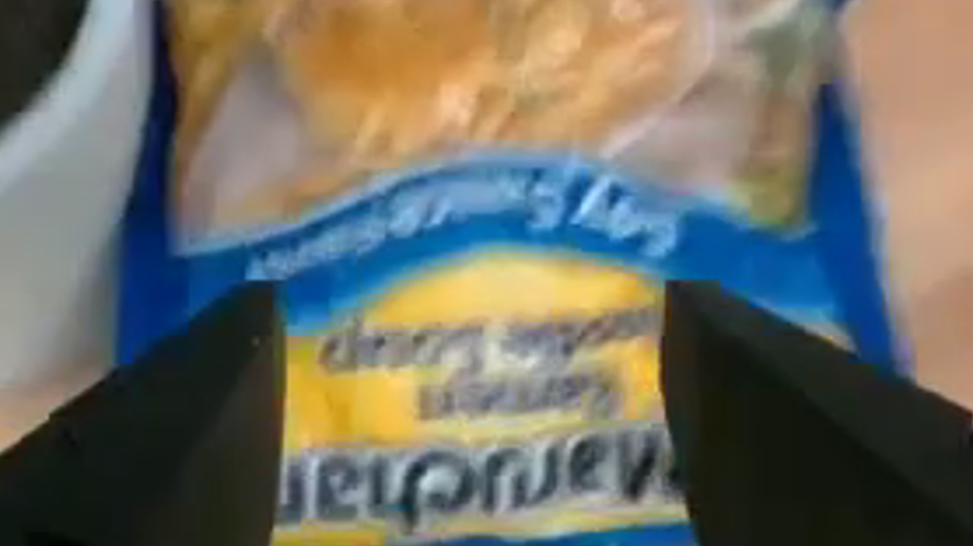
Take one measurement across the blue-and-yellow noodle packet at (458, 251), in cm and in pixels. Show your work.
Real size ≈ 14.5 cm
Edges: (125, 246), (874, 258)
Size in pixels = √((874 - 125)² + (258 - 246)²) = 749 px
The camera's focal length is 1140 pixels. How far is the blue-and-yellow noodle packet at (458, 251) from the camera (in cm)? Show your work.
Distance = focal length · real size / size in pixels = 1140 · 14.5 / 749 = 22.1 cm
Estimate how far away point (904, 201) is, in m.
0.256
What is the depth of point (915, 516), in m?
0.065
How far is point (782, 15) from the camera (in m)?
0.219
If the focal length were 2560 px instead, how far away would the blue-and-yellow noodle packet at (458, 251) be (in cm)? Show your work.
Distance = focal length · real size / size in pixels = 2560 · 14.5 / 749 = 49.6 cm
